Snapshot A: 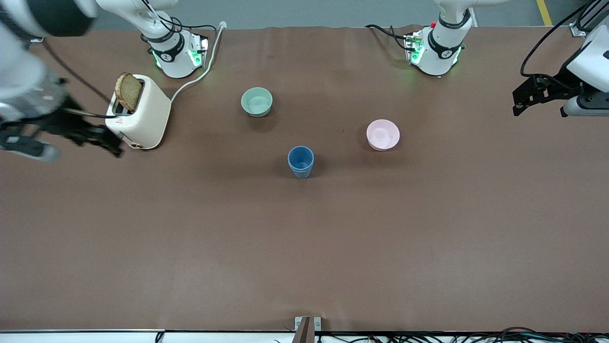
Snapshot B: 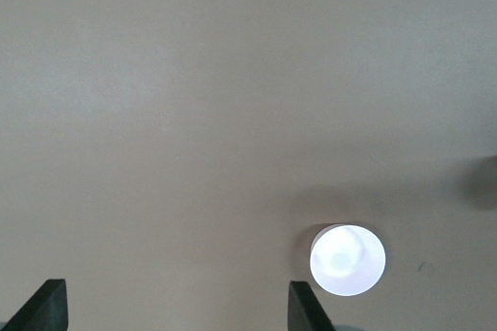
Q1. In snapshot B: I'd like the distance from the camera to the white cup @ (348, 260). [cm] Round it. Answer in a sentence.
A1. The camera is 63 centimeters from the white cup @ (348, 260).

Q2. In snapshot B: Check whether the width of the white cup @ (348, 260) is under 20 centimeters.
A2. yes

